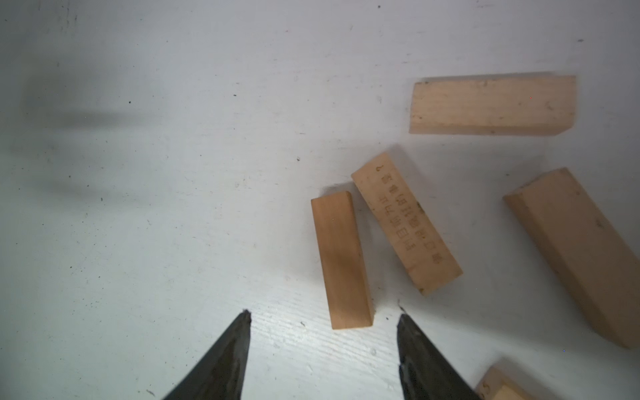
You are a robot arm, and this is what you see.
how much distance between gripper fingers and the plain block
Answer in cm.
4.4 centimetres
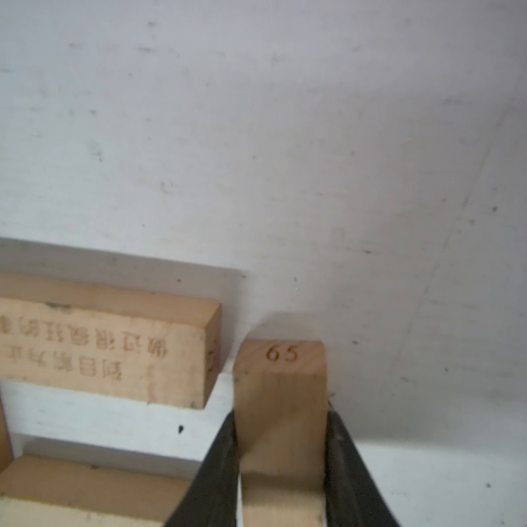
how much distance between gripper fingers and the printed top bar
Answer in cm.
6.4 centimetres
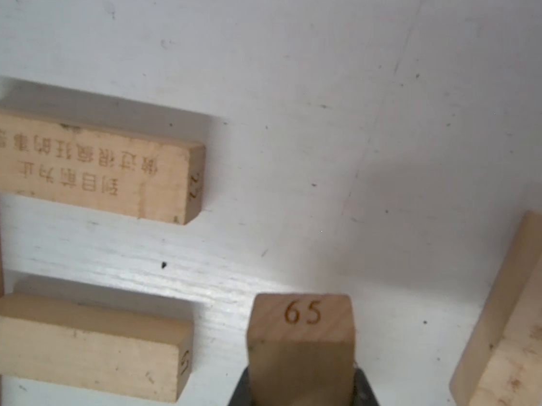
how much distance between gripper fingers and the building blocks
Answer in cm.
9.2 centimetres
